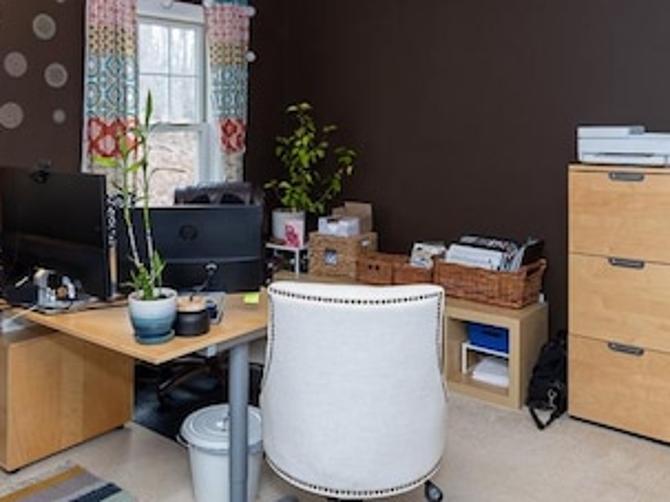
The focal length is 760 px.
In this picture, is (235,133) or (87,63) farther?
(235,133)

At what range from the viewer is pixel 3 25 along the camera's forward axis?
11.4 feet

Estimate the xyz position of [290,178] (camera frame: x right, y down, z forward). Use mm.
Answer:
(-294, -475, 4911)

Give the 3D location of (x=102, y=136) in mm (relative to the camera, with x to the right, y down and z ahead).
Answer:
(-1185, -585, 3790)

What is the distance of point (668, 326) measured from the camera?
3284 mm

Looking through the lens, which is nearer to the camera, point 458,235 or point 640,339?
point 640,339

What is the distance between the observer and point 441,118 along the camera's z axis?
437 cm

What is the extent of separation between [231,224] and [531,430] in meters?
1.73

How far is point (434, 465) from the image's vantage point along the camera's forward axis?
211 cm

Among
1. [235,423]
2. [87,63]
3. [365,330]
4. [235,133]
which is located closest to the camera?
[365,330]

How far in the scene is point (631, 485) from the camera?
2.97 meters

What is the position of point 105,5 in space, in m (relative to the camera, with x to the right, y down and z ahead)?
(-1.16, -1.23, 3.75)

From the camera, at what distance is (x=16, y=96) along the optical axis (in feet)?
11.7

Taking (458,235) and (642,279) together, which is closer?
(642,279)

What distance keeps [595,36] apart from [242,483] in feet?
9.04

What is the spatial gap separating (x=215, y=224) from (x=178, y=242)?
0.15m

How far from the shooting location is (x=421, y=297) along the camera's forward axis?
1972mm

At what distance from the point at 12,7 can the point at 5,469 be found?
211 centimetres

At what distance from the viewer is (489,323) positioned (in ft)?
12.3

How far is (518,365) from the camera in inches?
146

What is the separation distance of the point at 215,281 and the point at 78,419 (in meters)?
0.96

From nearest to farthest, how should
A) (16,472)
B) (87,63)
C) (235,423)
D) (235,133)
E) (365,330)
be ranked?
(365,330)
(235,423)
(16,472)
(87,63)
(235,133)

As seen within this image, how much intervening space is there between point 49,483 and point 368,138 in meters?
2.74
